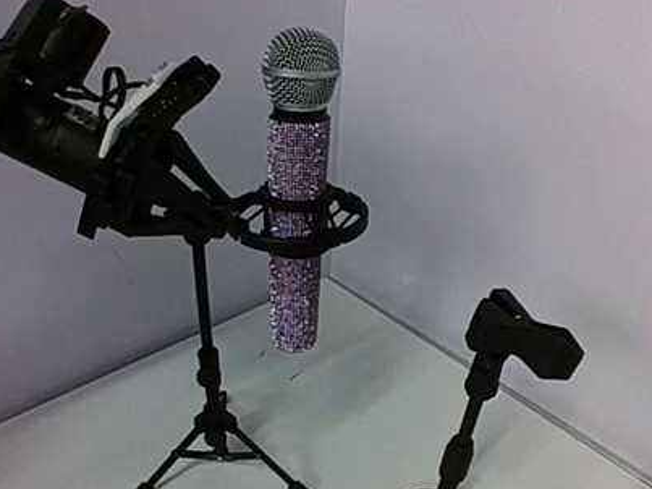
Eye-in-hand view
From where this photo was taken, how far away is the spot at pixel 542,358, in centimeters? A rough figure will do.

About 35 centimeters.

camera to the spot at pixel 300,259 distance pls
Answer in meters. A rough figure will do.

About 0.38 meters.

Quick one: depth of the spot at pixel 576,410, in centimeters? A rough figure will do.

About 64 centimeters.

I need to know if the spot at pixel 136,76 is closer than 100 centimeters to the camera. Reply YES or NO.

YES.

